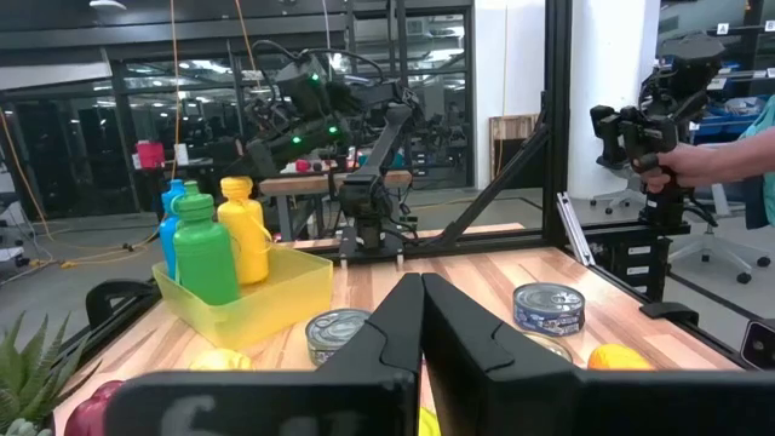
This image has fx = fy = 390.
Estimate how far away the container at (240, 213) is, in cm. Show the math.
Physical size: about 17.8 cm
Edge pixels: (228, 177), (261, 280)
Size in the image = sqrt((261 - 228)^2 + (280 - 177)^2) = 108 px
Distance = focal length * physical size / size in the image = 390 * 17.8 / 108 = 64.3 cm
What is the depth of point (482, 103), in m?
4.42
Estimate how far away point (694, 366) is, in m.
0.40
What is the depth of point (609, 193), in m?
3.81
